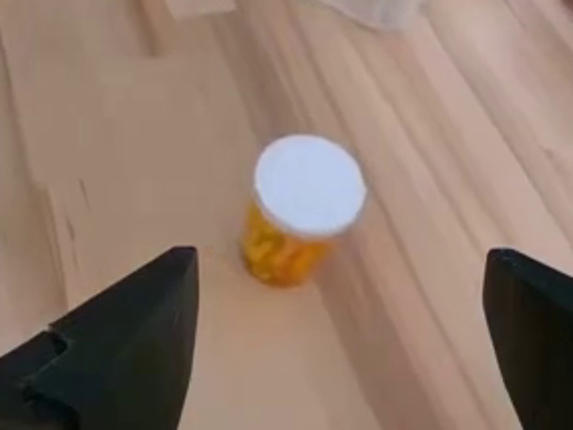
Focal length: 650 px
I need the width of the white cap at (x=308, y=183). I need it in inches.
1.8 inches

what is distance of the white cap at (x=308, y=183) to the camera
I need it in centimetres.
26.1 centimetres

